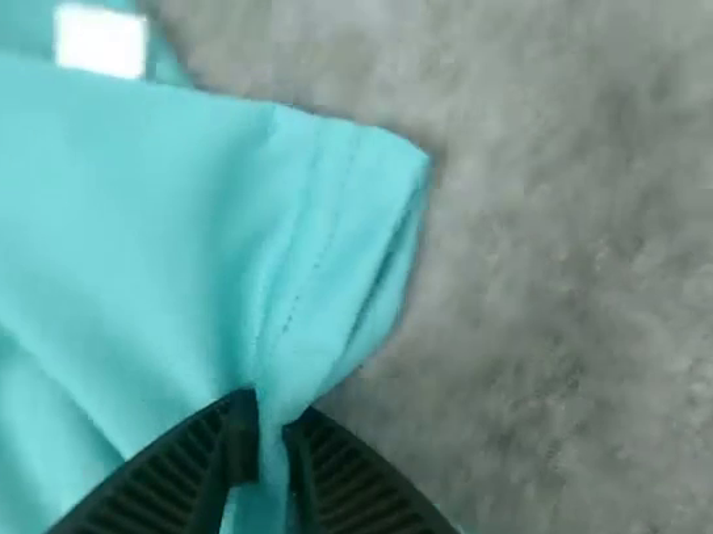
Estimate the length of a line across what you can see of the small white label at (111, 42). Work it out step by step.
Actual size ≈ 1.7 cm
Endpoints: (53, 33), (148, 49)
Size in the image = √((148 - 53)² + (49 - 33)²) = 96 px
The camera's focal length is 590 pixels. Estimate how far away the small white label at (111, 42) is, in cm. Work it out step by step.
Depth = focal length × actual size / size in the image = 590 × 1.7 / 96 = 10.4 cm
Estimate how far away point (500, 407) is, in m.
0.132
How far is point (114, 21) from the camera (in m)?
0.111
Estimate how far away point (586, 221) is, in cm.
12.7
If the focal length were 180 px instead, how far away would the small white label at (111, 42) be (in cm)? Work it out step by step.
Depth = focal length × actual size / size in the image = 180 × 1.7 / 96 = 3.2 cm
